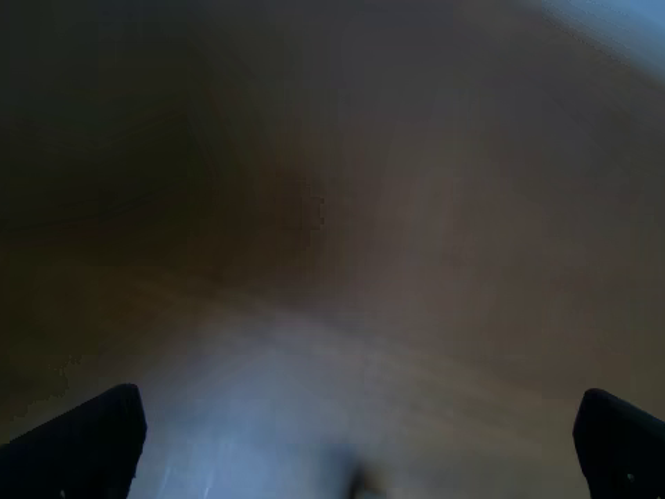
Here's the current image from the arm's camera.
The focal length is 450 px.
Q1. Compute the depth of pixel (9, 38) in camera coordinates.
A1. Approximately 11.7 inches

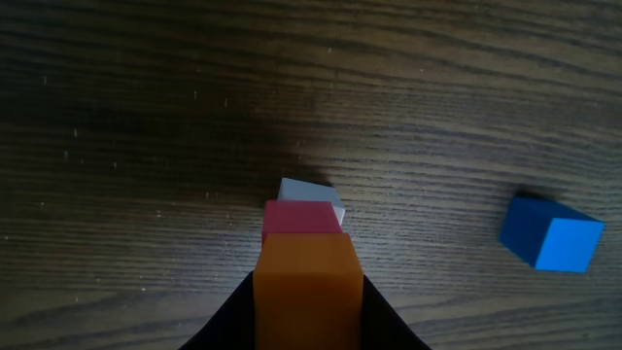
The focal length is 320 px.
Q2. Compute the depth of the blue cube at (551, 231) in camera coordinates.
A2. Approximately 5.4 inches

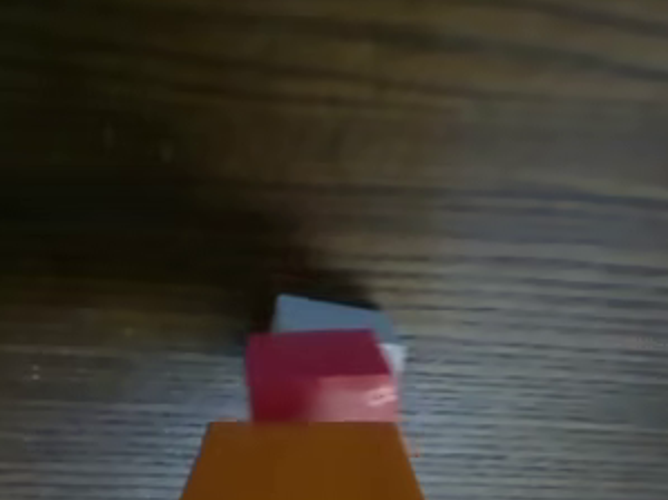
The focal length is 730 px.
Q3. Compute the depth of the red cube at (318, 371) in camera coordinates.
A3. Approximately 4.9 inches

